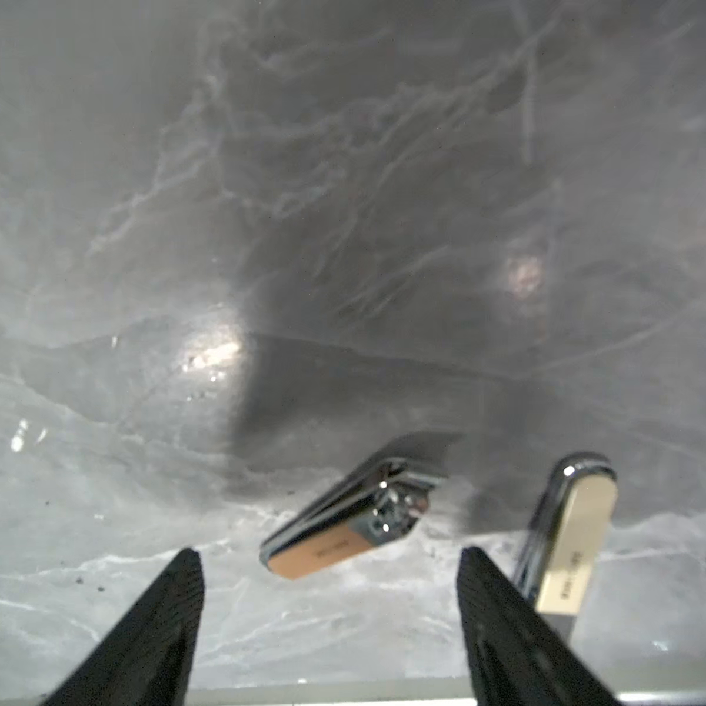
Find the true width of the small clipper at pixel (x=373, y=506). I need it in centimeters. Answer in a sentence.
To grasp the small clipper at pixel (x=373, y=506), the gripper must open about 1.9 centimeters.
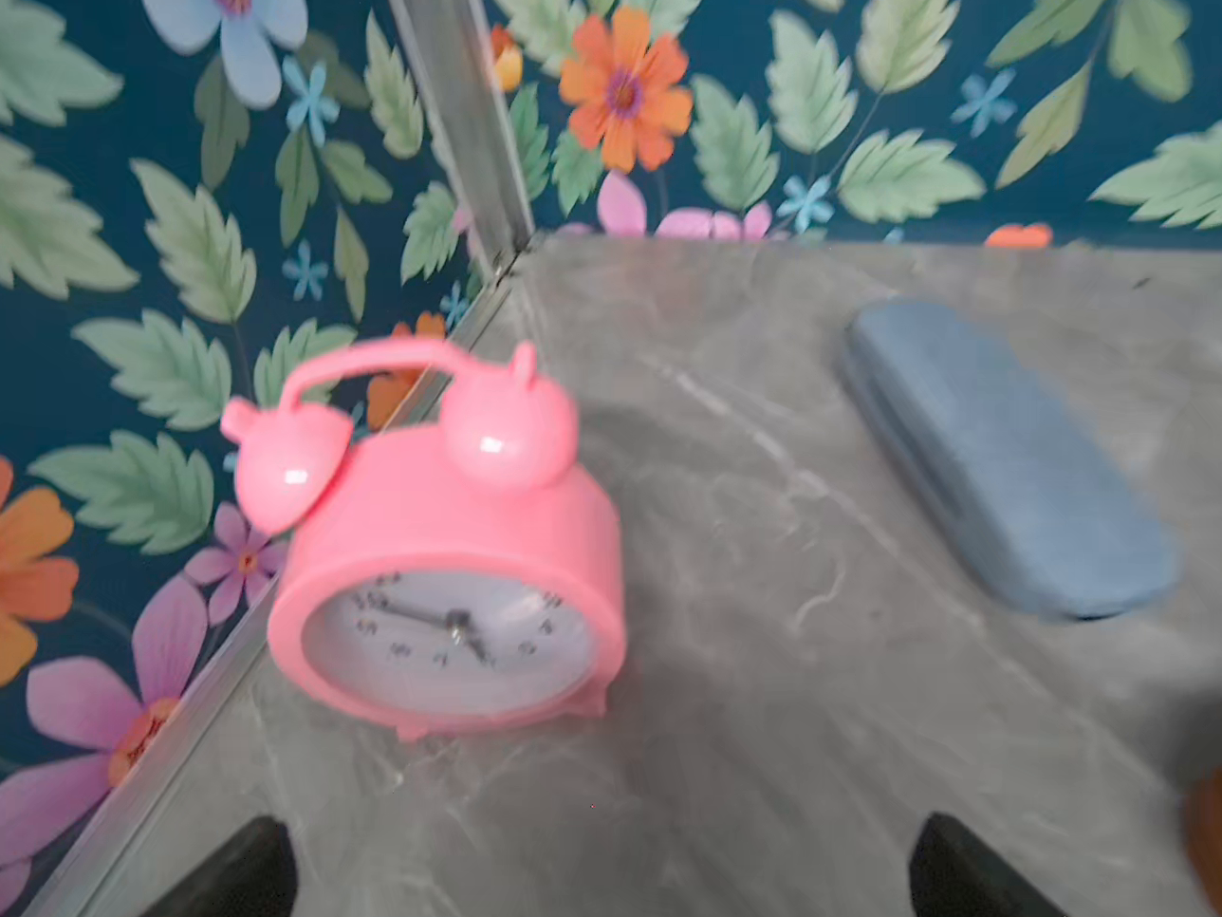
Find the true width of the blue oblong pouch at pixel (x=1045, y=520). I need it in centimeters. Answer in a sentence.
To grasp the blue oblong pouch at pixel (x=1045, y=520), the gripper must open about 6.3 centimeters.
